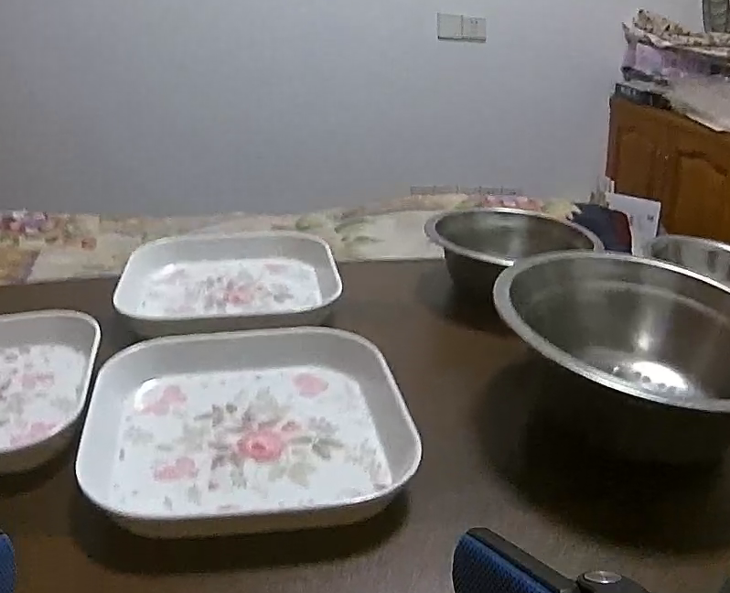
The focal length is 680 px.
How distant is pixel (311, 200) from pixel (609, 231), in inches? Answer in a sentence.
distance from pixel (609, 231) to pixel (311, 200) is roughly 44.4 inches
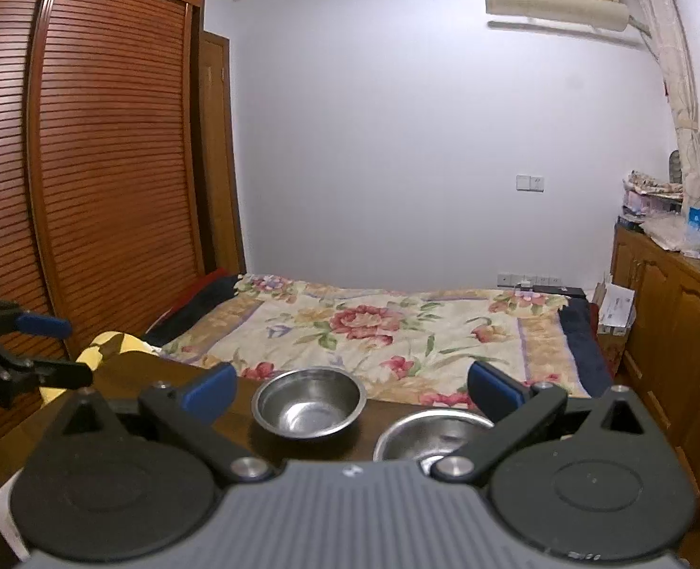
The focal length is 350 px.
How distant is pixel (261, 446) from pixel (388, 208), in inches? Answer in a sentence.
distance from pixel (388, 208) to pixel (261, 446) is roughly 73.8 inches
